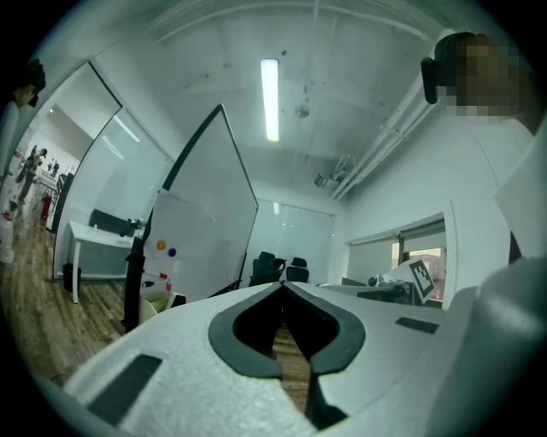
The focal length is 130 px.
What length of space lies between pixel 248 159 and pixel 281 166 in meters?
0.926

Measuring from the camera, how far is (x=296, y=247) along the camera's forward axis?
279.0 cm

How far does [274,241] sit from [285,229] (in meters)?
0.383

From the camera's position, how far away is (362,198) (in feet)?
8.326

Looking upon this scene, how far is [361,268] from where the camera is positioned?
6.965 ft

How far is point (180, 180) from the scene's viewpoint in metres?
0.363

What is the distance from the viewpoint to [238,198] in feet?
2.984

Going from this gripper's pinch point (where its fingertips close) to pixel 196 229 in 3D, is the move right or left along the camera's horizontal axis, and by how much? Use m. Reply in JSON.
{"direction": "left", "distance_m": 0.345}

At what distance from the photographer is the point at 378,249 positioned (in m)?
1.866

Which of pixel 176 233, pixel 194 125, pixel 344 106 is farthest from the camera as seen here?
pixel 194 125

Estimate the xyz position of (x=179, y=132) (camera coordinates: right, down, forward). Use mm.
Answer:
(-2201, -1946, 2212)

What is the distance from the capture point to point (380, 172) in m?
2.059

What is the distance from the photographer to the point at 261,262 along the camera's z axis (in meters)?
2.579

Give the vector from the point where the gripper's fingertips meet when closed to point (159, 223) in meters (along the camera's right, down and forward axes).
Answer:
(-0.356, -0.038, 0.196)

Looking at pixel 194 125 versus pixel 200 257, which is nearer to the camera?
pixel 200 257

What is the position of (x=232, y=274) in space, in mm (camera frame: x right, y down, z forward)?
(-408, 515, 1089)

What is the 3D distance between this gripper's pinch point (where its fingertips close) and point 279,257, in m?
2.750

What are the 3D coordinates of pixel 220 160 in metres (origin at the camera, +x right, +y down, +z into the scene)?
(-0.274, -0.277, 0.565)

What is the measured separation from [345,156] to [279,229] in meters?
2.070

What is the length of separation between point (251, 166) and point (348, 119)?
2.509m

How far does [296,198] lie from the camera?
3.103 m

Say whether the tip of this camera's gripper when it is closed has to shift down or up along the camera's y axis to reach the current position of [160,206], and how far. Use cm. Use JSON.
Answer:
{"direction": "up", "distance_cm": 8.5}

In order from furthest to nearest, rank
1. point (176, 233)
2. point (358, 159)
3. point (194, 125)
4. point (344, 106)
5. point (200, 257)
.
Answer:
point (194, 125) > point (358, 159) > point (344, 106) > point (200, 257) > point (176, 233)

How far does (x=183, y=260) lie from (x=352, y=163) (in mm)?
2854

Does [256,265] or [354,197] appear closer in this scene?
[256,265]

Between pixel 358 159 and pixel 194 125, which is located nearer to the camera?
pixel 358 159

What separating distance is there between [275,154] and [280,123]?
933 mm
